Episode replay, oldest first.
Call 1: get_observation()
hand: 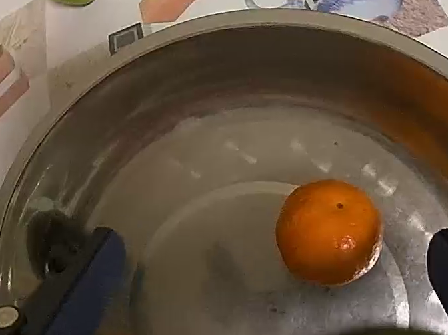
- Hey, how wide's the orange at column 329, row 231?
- 36 mm
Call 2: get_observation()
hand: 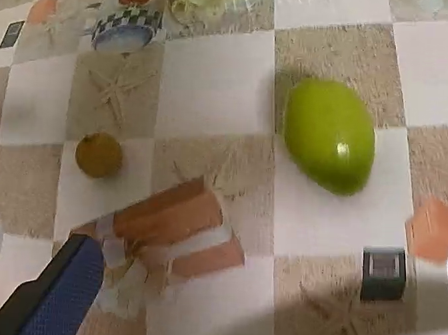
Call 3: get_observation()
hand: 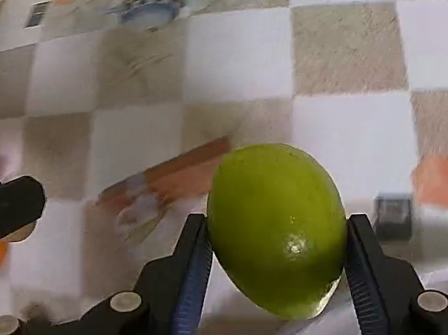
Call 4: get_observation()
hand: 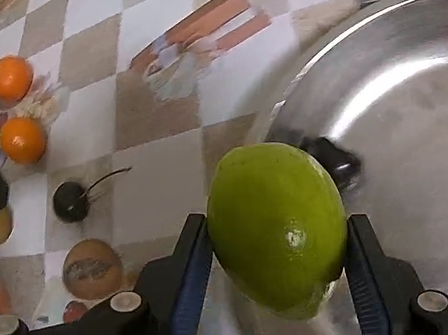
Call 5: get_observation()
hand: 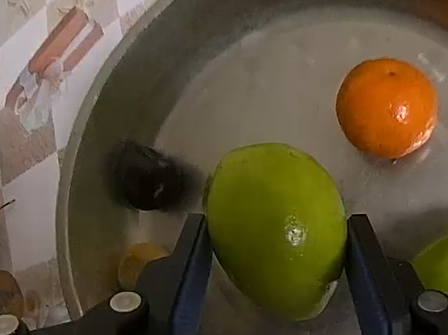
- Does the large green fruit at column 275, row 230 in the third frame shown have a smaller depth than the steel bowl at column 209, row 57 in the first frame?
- Yes
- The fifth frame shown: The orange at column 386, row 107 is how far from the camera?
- 133 mm
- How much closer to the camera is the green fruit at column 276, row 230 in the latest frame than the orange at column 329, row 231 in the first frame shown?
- 25 mm
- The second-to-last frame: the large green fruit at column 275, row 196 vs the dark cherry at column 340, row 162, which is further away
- The dark cherry
